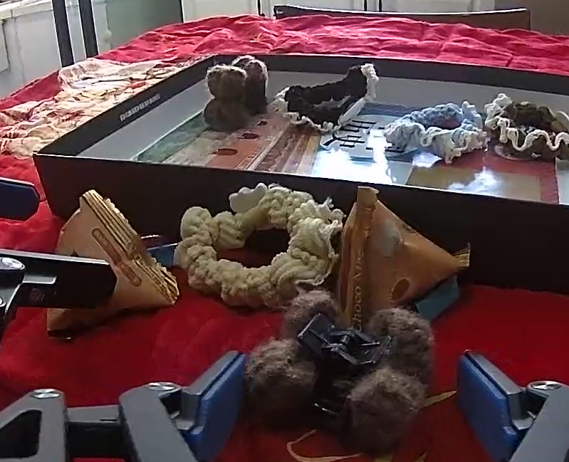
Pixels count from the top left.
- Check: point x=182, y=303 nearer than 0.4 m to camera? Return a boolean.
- True
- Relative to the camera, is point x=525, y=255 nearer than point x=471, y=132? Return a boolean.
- True
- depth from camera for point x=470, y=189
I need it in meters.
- 0.268 m
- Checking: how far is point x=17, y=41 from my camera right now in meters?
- 2.478 m
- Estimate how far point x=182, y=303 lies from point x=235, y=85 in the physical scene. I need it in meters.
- 0.189 m
